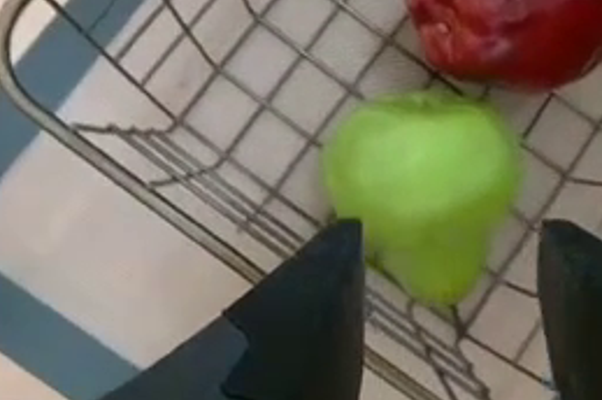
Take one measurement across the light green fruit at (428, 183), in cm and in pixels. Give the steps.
True size ~ 7.1 cm
Edges: (347, 116), (494, 238)
Size in pixels = sqrt((494 - 347)**2 + (238 - 116)**2) = 191 px
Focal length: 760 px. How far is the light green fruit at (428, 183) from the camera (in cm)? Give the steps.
Depth = focal length * true size / size in pixels = 760 * 7.1 / 191 = 28.3 cm
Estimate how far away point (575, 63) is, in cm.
28.6
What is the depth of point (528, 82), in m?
0.288
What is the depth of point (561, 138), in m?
0.345
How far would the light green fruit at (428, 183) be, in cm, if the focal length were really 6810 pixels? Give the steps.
Depth = focal length * true size / size in pixels = 6810 * 7.1 / 191 = 253.1 cm
